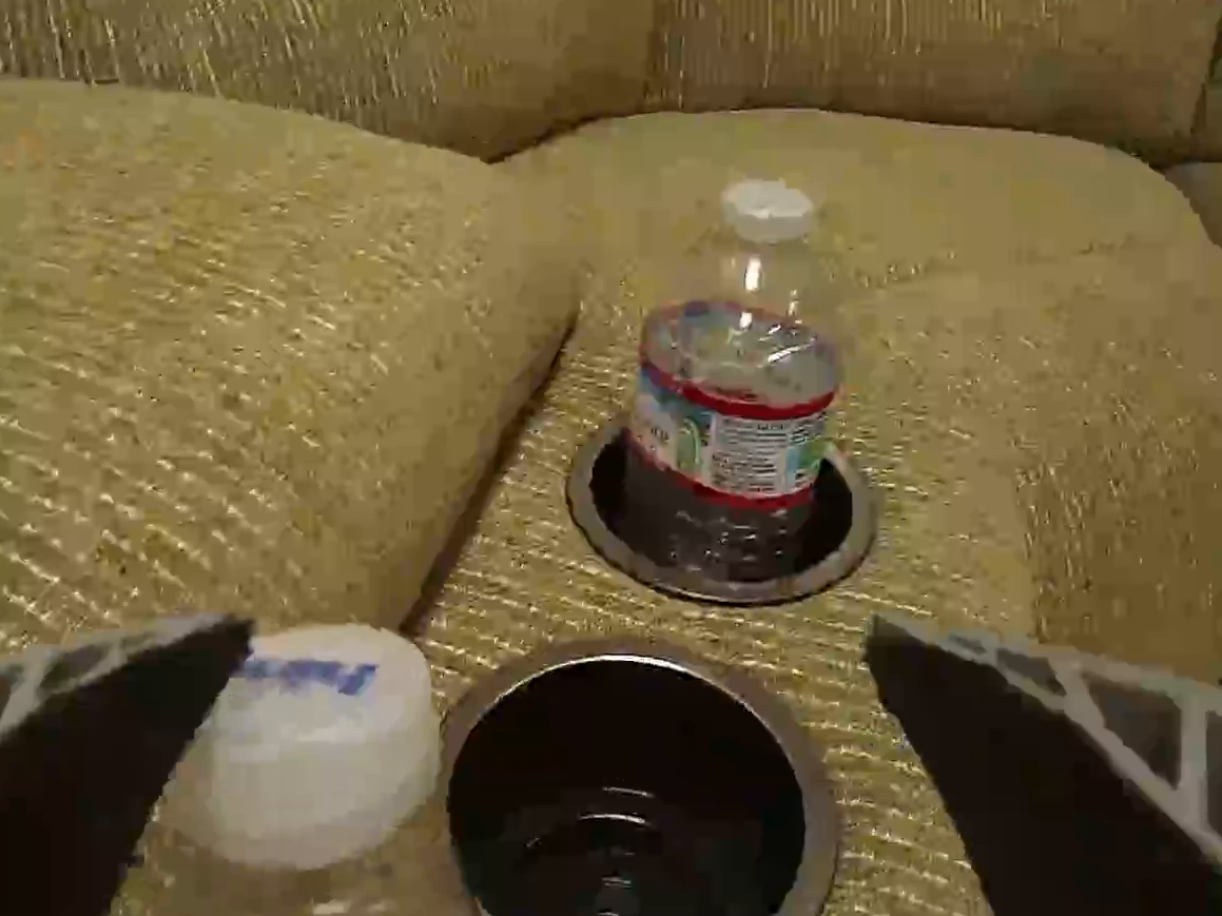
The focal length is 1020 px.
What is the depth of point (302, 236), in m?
0.321
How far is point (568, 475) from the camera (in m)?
0.369
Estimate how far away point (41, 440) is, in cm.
23.2
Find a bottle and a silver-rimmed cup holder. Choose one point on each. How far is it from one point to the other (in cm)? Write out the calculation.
Bottle: pixel (739, 353), depth ≈ 31.2 cm
Silver-rimmed cup holder: pixel (636, 796), depth ≈ 30.1 cm
Gap across the image ≈ 13.7 cm
Depth gap = 31.2 - 30.1 = 1.1 cm
Straight-line distance = √(gap across the image² + depth gap²) = √(13.7² + 1.1²) = 13.7 cm
